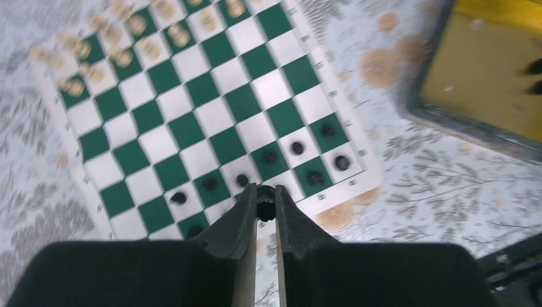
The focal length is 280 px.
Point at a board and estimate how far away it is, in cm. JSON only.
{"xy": [176, 105], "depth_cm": 32.7}
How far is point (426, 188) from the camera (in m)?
0.303
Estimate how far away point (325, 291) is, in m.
0.031
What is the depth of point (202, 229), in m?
0.317
